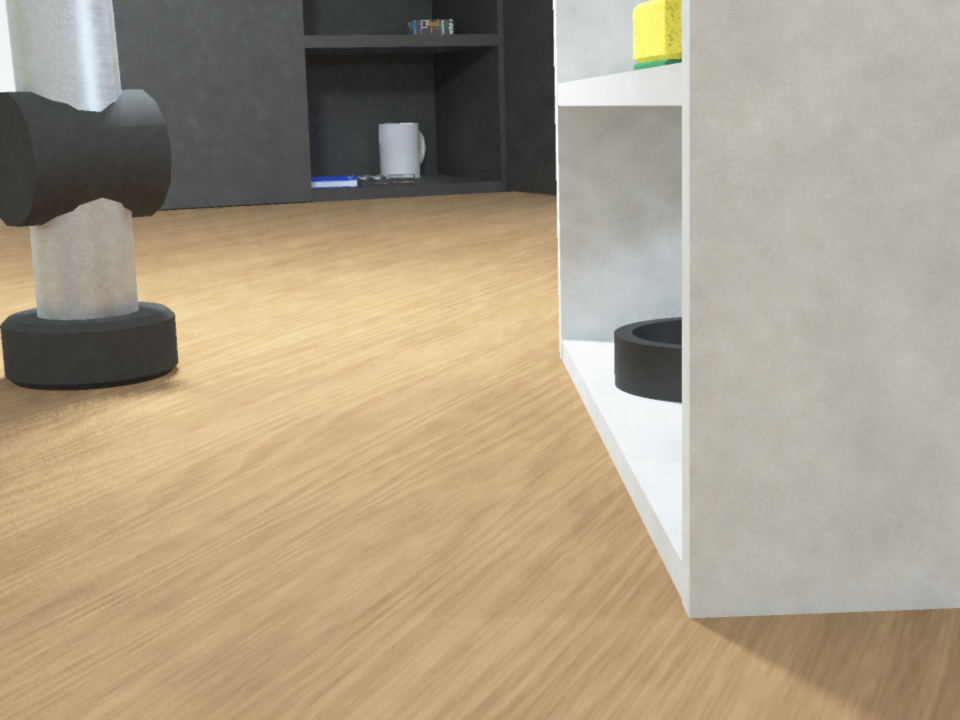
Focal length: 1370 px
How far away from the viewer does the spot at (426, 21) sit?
2198 mm
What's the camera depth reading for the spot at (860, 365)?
367 mm
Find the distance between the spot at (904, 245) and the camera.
361 mm
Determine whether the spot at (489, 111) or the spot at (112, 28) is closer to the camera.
the spot at (112, 28)
